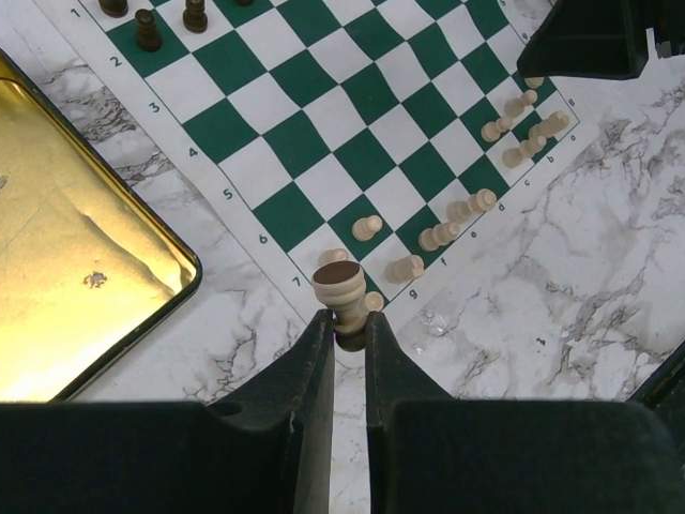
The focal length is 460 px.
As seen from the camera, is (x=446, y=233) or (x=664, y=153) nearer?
(x=446, y=233)

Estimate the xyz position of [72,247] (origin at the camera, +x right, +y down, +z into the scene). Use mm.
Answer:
(-158, -5, 282)

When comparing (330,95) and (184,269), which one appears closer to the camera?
(184,269)

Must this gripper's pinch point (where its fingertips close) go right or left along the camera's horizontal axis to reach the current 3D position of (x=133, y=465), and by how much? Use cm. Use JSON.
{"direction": "left", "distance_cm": 1.8}

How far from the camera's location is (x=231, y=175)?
317 millimetres

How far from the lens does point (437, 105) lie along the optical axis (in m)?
0.374

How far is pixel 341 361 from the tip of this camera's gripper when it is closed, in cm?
17.9

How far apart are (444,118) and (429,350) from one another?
0.187 m

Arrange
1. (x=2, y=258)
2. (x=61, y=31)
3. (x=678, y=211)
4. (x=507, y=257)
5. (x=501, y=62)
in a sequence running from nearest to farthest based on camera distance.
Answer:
(x=2, y=258) → (x=61, y=31) → (x=507, y=257) → (x=501, y=62) → (x=678, y=211)

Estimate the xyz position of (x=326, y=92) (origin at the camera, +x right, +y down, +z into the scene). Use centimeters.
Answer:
(-1.1, -12.2, 34.7)

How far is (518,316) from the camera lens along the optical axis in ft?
1.205

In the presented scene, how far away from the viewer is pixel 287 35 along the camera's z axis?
34.5 cm

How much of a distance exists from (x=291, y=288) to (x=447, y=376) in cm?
13.4

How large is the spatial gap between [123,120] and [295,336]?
0.178 m

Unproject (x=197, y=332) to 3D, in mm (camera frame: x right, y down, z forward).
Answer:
(-91, 47, 297)

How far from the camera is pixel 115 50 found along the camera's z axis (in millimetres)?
309

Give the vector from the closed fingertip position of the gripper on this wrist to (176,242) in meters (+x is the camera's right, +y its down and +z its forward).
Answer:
(-0.096, -0.029, 0.117)

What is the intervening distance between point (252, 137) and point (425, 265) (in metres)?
0.155

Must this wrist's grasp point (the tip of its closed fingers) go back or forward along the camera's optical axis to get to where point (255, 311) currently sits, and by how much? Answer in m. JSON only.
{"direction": "forward", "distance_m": 0.160}

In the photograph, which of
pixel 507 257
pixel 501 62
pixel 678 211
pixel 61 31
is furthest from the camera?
pixel 678 211

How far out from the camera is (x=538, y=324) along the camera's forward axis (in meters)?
0.372

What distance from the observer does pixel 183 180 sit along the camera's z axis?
31.0 centimetres

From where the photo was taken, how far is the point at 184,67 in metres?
0.320

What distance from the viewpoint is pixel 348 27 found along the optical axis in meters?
0.361

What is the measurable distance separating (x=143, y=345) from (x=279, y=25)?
24.3 centimetres

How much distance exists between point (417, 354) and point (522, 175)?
0.182 metres

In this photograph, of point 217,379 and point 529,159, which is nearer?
point 217,379
